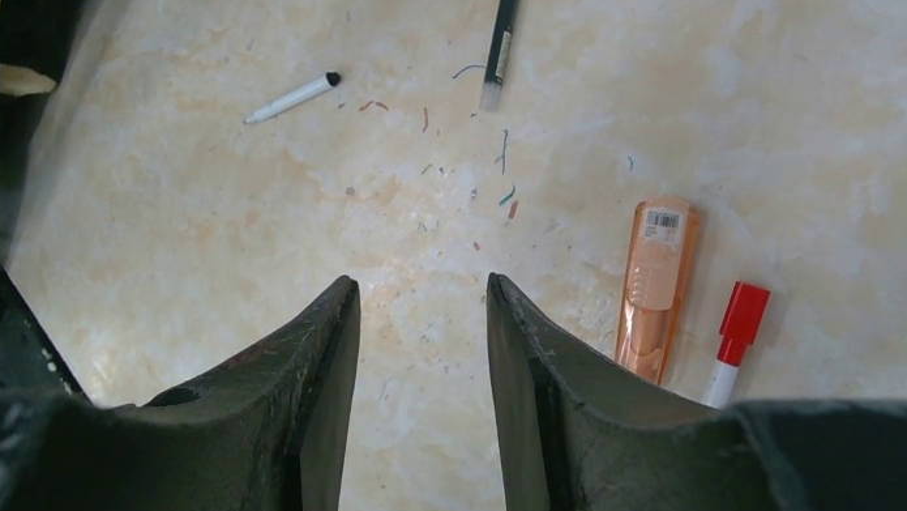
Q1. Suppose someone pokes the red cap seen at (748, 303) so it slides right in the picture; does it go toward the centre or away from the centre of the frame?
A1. away from the centre

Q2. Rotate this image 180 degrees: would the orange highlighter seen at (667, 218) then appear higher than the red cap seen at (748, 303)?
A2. no

